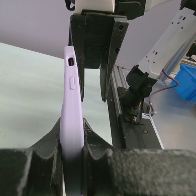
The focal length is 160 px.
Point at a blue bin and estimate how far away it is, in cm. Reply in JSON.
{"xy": [192, 83], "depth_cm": 70.2}
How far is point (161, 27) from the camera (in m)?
0.721
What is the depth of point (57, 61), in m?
0.734
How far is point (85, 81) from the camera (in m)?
0.664
